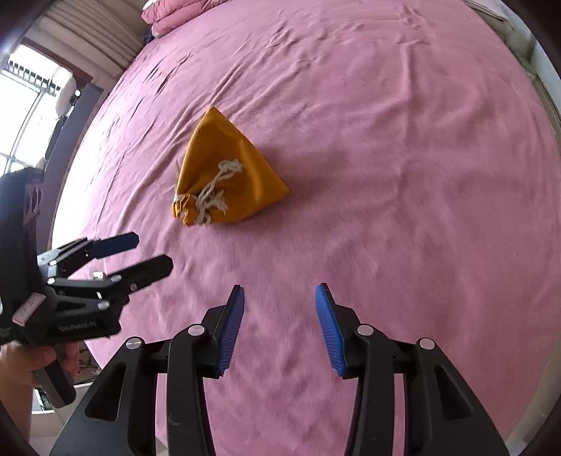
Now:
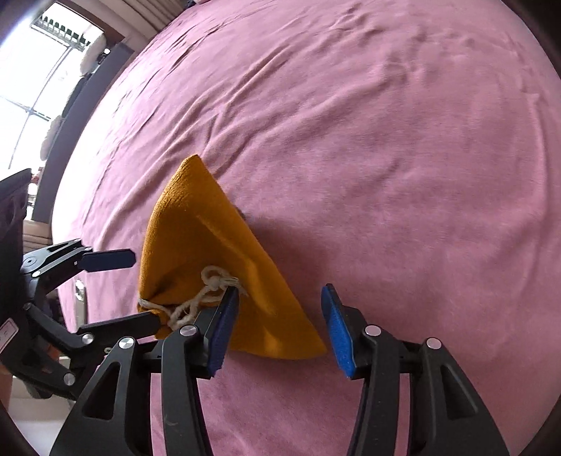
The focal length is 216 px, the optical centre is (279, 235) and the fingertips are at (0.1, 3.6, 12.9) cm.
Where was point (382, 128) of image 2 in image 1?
[297, 92]
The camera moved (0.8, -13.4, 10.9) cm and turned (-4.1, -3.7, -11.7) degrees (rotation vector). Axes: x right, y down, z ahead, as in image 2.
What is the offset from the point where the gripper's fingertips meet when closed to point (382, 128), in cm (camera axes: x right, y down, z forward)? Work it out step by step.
In image 1: (297, 92)
Lens distortion: too large to triangulate
Depth by eye ≈ 13.6 cm
Right of the camera ≈ 7.9 cm
Down from the camera ≈ -8.1 cm
From the fingertips = (right, down, depth) - fingertips = (7.9, -8.1, 13.6) - (0.1, 3.6, 12.9) = (7.8, -11.7, 0.7) cm
Between the fingers? no
